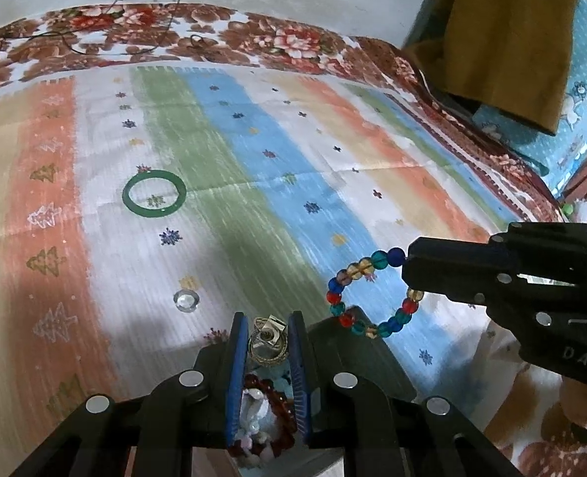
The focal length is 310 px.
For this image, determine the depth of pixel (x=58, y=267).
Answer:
22.1 cm.
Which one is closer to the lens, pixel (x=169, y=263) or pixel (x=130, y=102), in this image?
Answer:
Pixel (x=169, y=263).
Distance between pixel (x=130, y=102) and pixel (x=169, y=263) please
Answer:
34.0 cm.
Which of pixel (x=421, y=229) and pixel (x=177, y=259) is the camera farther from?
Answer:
Pixel (x=421, y=229).
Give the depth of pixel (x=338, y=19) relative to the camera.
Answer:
105.6 cm.
